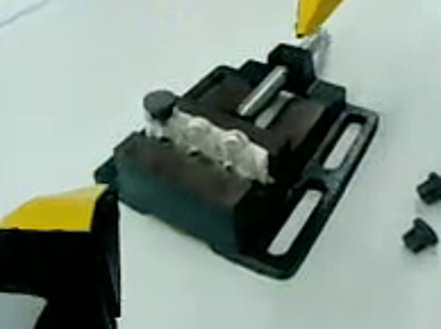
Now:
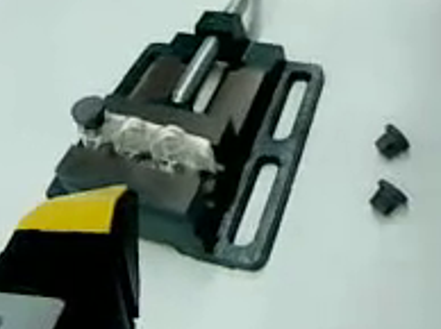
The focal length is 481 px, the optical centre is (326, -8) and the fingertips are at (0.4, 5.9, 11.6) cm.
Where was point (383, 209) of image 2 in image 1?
[413, 247]
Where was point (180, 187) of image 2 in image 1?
[231, 188]
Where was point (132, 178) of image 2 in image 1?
[183, 171]
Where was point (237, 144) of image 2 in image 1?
[291, 161]
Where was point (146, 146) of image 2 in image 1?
[206, 145]
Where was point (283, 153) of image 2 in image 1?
[329, 181]
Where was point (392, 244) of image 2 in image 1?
[419, 277]
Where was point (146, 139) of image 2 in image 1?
[208, 139]
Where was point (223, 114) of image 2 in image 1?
[283, 133]
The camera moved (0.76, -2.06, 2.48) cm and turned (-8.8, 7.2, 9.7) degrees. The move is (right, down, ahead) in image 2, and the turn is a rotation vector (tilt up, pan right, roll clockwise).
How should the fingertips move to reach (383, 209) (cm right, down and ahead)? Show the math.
In image 1: (413, 247)
Lens distortion: too large to triangulate
Depth by eye ≈ 23.2 cm
Right of the camera ≈ 3.0 cm
Down from the camera ≈ 11.4 cm
From the fingertips = (right, down, depth) - fingertips = (3.0, 11.4, 23.2) - (0.4, 5.9, 11.6) = (2.6, 5.5, 11.6) cm
Between the fingers? no
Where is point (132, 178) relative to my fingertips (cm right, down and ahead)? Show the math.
In image 1: (183, 171)
Lens distortion: too large to triangulate
Depth by eye ≈ 20.5 cm
Right of the camera ≈ -9.3 cm
Down from the camera ≈ 8.9 cm
From the fingertips = (right, down, depth) - fingertips = (-9.3, 8.9, 20.5) - (0.4, 5.9, 11.6) = (-9.7, 3.0, 8.9) cm
Between the fingers? no
